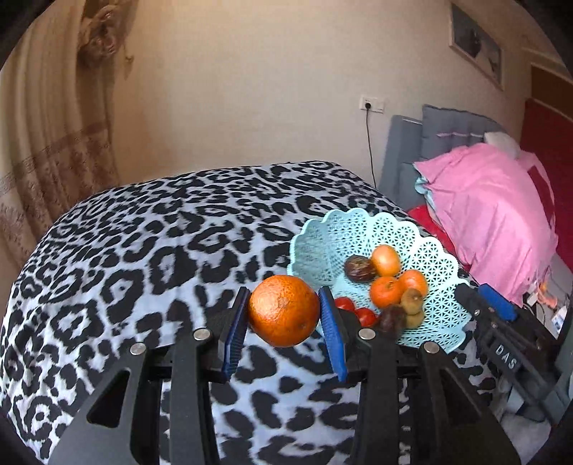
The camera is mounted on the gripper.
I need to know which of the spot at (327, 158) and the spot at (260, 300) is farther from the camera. the spot at (327, 158)
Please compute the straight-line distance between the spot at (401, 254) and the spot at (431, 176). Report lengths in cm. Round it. approx. 109 cm
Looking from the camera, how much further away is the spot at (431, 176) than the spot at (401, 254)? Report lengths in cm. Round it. approx. 76 cm
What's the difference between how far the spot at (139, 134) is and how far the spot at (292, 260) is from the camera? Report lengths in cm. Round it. approx. 71 cm
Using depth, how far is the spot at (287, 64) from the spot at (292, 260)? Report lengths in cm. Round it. approx. 114 cm
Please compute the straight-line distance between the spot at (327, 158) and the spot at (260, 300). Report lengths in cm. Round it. approx. 129 cm
